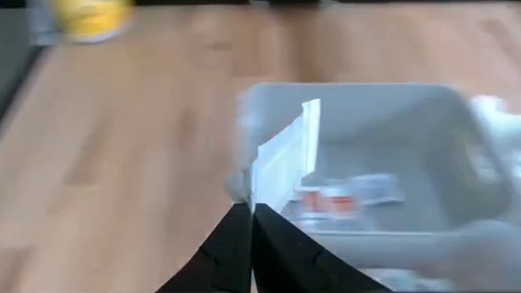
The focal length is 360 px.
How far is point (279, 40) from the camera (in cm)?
51.0
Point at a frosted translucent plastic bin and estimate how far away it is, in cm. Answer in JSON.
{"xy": [461, 233], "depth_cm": 23.4}
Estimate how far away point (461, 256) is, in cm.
25.8
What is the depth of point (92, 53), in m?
0.503
